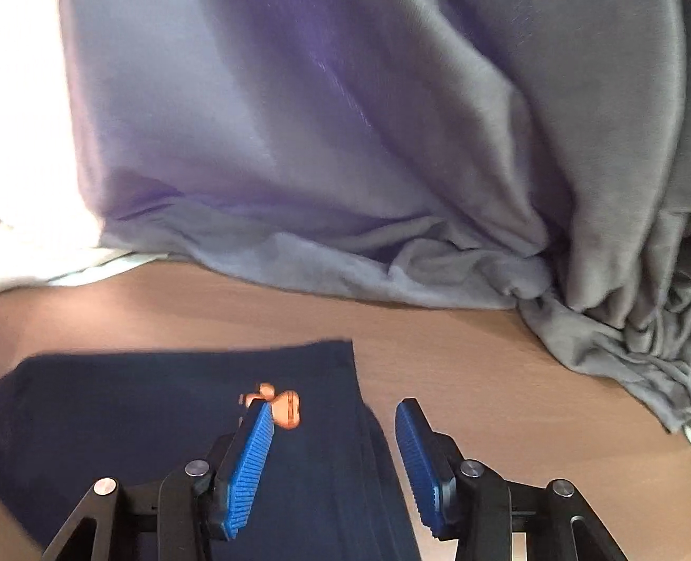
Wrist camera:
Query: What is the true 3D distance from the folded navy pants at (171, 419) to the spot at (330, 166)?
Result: 8.9 inches.
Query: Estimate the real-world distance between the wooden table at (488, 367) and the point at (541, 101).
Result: 7.8 inches.
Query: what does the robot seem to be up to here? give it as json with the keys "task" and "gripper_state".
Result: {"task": "handling or folding fabric", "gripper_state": "open"}
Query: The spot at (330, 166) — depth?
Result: 9.6 inches.
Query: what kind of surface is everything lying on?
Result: it's a brown surface that looks like wood.
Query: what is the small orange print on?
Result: the dark navy fabric
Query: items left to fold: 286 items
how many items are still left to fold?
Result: there are 286 items left to fold.
